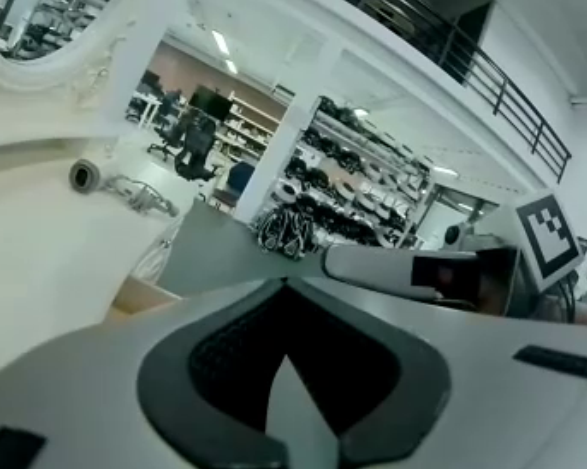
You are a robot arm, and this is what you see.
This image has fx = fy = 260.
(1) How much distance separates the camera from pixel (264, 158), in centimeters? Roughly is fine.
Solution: Approximately 290 centimeters.
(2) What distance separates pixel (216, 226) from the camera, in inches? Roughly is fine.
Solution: Approximately 102 inches.
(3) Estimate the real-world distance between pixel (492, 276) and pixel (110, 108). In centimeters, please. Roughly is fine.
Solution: Approximately 105 centimeters.
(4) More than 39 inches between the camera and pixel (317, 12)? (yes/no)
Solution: Yes.
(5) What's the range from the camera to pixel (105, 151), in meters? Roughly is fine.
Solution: Approximately 0.63 meters.
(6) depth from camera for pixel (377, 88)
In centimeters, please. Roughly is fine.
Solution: Approximately 310 centimeters.
